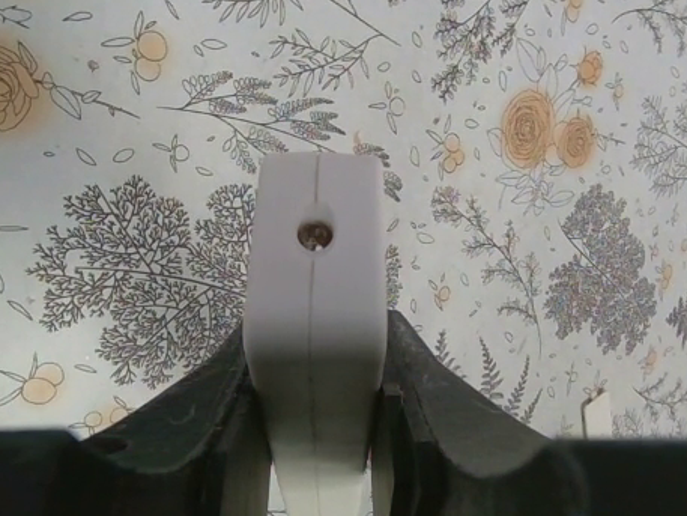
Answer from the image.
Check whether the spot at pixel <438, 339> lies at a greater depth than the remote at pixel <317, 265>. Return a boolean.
true

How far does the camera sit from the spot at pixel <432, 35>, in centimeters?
27.6

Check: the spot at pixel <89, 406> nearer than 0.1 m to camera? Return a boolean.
false

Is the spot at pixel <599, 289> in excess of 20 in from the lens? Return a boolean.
false

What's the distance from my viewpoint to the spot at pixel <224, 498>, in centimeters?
6.8

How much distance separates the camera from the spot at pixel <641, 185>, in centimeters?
38.9

